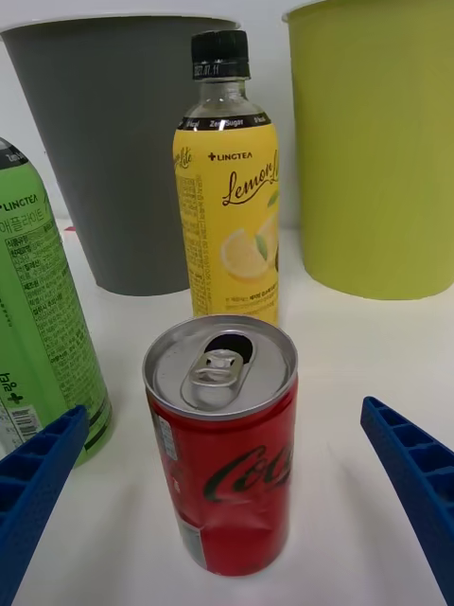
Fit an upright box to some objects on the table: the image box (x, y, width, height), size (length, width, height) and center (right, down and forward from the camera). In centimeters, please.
1. red soda can: [143, 315, 154, 261], [5.0, 4.9, 10.5], [0.1, 6.4, 15.2] cm

